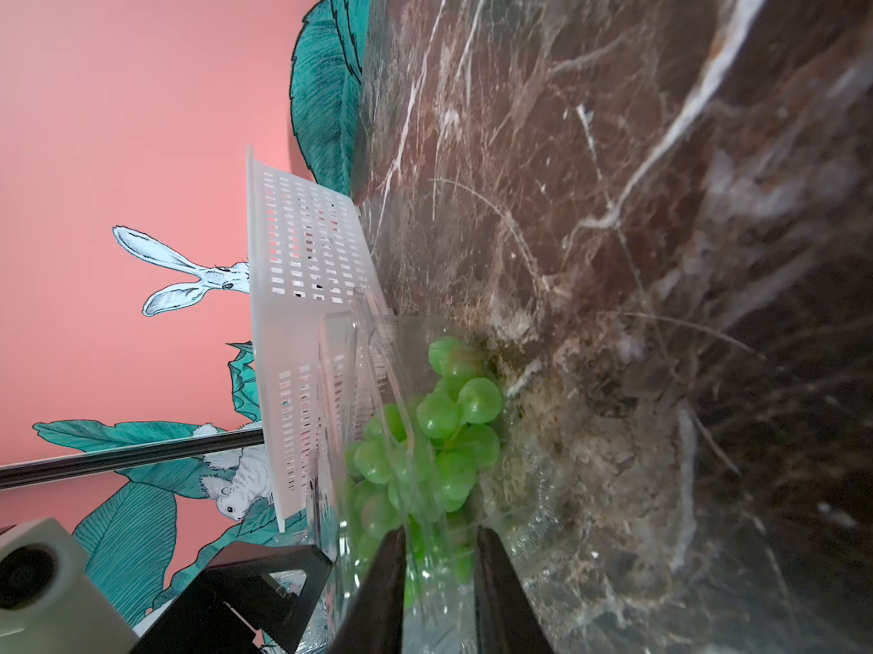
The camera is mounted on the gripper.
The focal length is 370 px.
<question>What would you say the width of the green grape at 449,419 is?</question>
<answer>1.8 cm.</answer>
